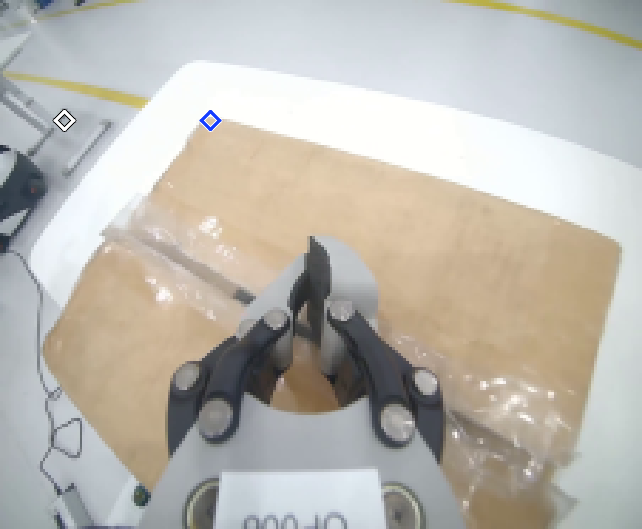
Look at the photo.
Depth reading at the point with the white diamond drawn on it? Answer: 1757 mm
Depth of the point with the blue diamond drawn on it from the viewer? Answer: 210 mm
